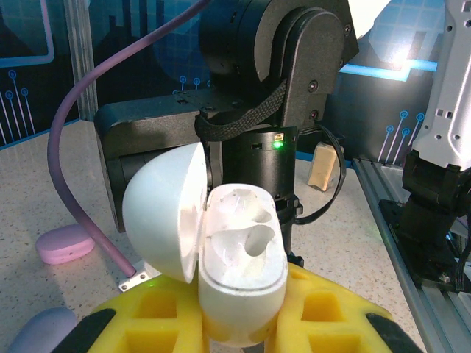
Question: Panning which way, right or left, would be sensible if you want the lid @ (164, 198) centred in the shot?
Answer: left

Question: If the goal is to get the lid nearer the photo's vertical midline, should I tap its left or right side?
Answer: left

